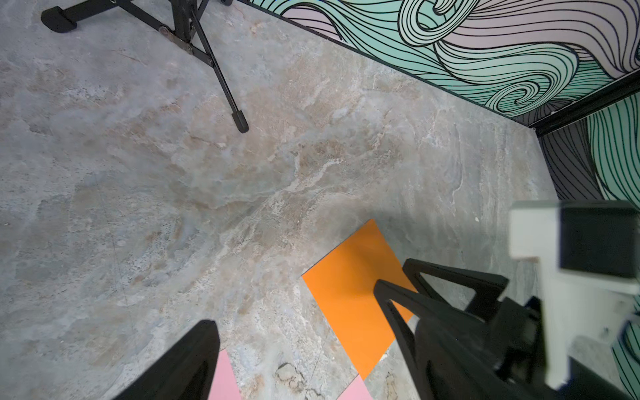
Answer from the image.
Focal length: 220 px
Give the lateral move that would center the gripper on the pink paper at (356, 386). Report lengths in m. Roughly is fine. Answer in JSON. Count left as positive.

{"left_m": -0.04}

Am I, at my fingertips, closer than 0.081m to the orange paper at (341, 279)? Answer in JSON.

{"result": false}

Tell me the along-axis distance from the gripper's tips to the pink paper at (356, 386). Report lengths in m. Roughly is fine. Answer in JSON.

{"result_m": 0.06}

